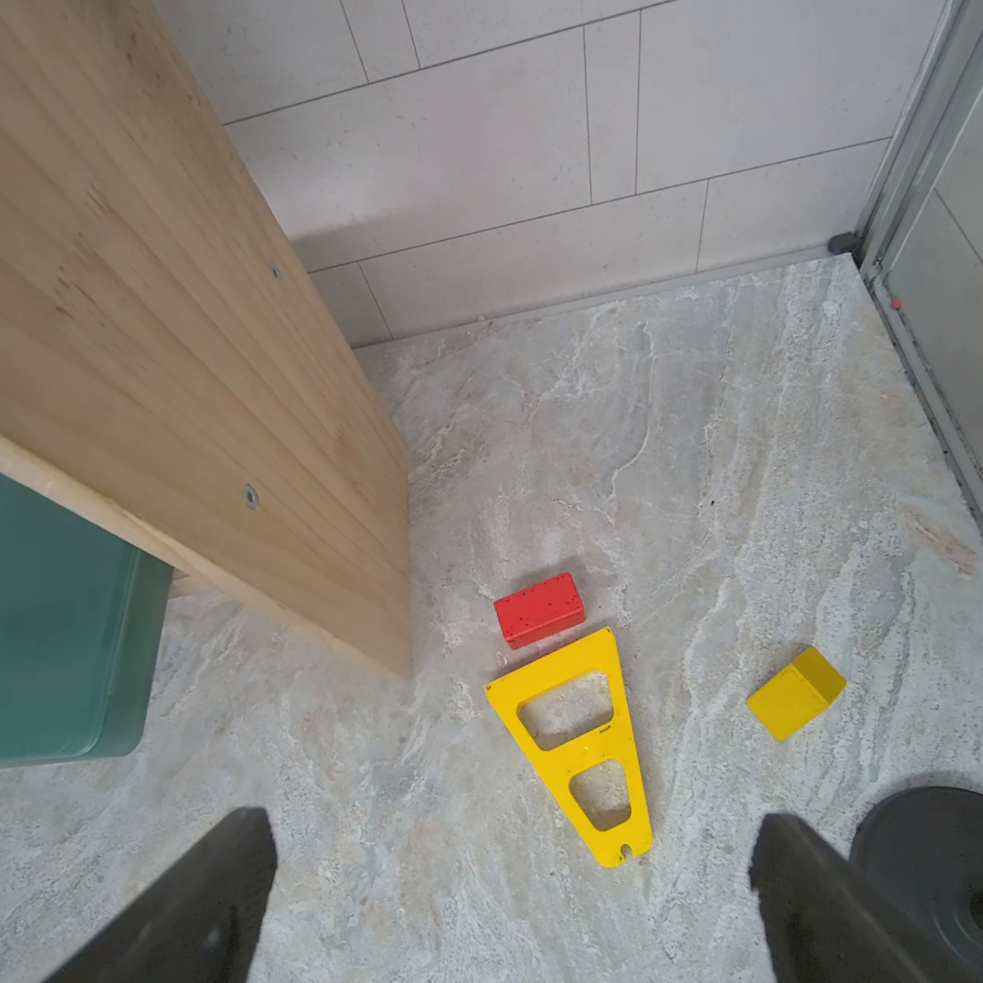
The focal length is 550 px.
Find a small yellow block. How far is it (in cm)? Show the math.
Location: (796, 692)
Edges: (764, 724), (832, 666)
Size in the image = √((832 - 764)² + (724 - 666)²) = 89 px
True size ≈ 5.6 cm
Depth = focal length × true size / size in the image = 550 × 5.6 / 89 = 34.6 cm
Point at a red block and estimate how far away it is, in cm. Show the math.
Location: (536, 610)
Edges: (500, 627), (579, 595)
Size in the image = √((579 - 500)² + (627 - 595)²) = 85 px
True size ≈ 5.9 cm
Depth = focal length × true size / size in the image = 550 × 5.9 / 85 = 38.2 cm
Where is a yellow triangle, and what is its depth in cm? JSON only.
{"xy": [623, 748], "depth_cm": 35.2}
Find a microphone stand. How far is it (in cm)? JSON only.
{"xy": [965, 869], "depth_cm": 29.6}
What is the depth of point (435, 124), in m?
0.404
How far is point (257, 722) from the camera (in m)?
0.421
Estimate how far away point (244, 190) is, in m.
0.279
